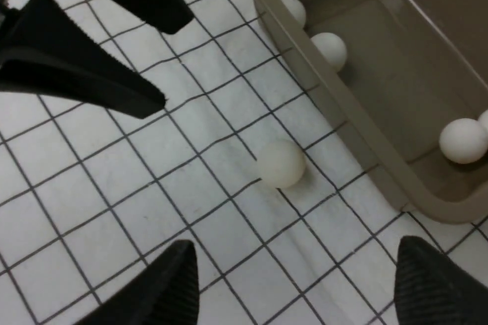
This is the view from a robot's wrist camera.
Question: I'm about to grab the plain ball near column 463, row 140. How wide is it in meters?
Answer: 0.039

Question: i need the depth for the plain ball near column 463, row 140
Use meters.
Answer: 0.382

